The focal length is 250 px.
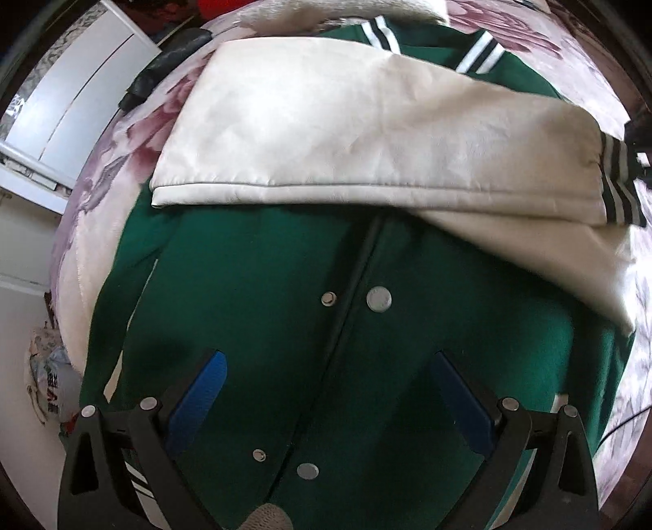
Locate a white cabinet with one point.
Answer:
(82, 94)

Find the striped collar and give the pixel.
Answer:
[383,34]

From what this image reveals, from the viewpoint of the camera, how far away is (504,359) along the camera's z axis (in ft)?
0.335

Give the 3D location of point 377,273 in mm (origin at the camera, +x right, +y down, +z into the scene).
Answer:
(29, 0, 136)

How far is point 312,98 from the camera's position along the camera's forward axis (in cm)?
15.3

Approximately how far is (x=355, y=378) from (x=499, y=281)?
9.9 cm

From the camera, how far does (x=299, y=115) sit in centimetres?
15.6

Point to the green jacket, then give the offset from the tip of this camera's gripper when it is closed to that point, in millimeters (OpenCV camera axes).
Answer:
(253, 285), offset (-48, -27, 26)

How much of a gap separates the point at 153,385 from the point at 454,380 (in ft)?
0.662

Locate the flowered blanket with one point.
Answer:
(94, 253)

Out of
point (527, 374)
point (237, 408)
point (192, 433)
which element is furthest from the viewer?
point (237, 408)

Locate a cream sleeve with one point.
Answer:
[366, 135]

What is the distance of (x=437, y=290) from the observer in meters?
0.126

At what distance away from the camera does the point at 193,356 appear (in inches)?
5.82

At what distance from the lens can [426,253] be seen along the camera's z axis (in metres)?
0.134

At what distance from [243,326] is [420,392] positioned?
11.2cm

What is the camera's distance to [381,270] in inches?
5.38

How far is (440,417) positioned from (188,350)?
16.6 cm

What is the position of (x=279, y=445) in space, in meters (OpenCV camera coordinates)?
(-0.028, 0.101, 0.117)

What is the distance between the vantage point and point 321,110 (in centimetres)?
15.2

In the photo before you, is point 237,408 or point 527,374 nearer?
point 527,374
